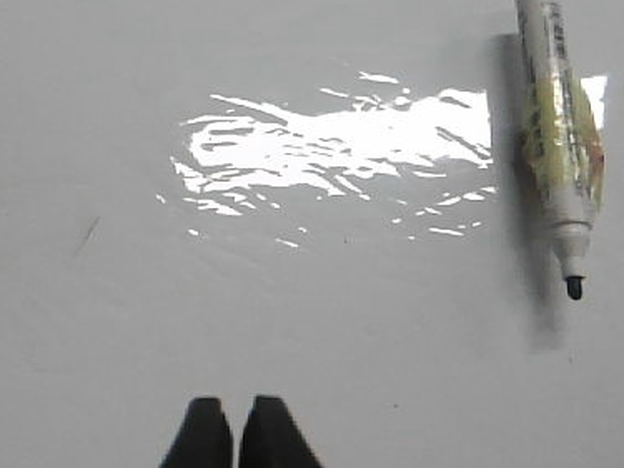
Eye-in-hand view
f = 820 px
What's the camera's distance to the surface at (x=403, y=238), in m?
The camera is 0.295 metres from the surface at (x=403, y=238).
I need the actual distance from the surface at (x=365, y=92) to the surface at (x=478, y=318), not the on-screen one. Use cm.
That's roughly 9.5 centimetres.
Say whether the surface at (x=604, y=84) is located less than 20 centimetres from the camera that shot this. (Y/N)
N
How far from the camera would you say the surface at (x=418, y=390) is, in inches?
It's 10.8 inches away.
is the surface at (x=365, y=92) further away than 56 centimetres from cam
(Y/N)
N
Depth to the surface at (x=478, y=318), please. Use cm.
Maybe 28.7 centimetres.
